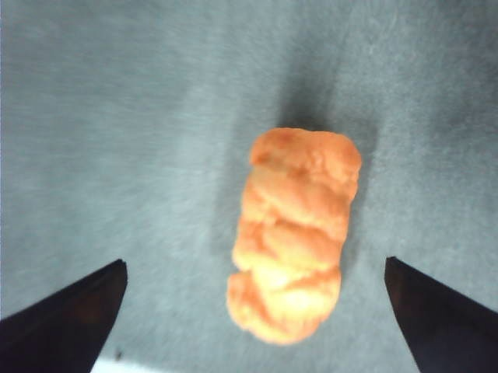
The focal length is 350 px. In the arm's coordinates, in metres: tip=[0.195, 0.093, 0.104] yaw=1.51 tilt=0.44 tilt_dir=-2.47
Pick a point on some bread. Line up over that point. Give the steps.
Bread: at (291, 234)
Going straight down, the gripper lands at: (283, 245)
Gap right in the image ≈ 0.003 m
Gap up in the image ≈ 0.005 m
Image right, in the arm's axes = (cos(yaw), sin(yaw)) = (cos(1.51), sin(1.51)) = (0.061, 0.998)
Image up, in the arm's axes = (-sin(yaw), cos(yaw)) = (-0.998, 0.061)
Move = gap right * image right + gap up * image up = 0.003 * (0.061, 0.998) + 0.005 * (-0.998, 0.061) = (-0.005, 0.003) m
New position = tip + move = (0.195, 0.093) + (-0.005, 0.003) = (0.190, 0.096) m
Length of the move = sqrt((-0.005)^2 + 0.003^2) = 0.006 m
Lined up to begin with (within 0.02 m)? 0.006 < 0.02, so yes
